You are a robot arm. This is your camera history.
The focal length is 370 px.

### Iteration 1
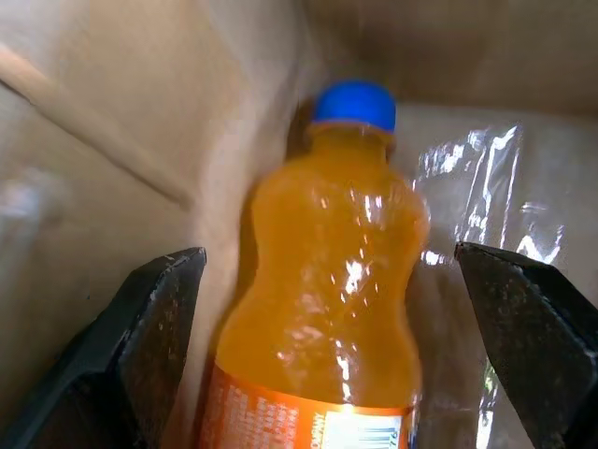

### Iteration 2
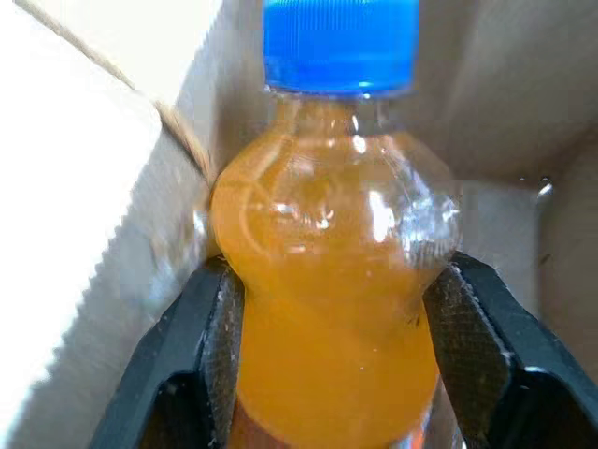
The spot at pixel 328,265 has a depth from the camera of 8 cm.
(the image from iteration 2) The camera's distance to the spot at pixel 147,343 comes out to 7 cm.
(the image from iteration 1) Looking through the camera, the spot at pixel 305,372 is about 10 cm away.
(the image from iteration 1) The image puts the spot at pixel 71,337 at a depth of 7 cm.
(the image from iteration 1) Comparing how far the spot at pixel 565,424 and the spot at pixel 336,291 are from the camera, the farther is the spot at pixel 336,291.
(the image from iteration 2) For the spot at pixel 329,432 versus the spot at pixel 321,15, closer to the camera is the spot at pixel 321,15.
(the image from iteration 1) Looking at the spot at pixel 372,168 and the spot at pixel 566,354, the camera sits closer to the spot at pixel 566,354.
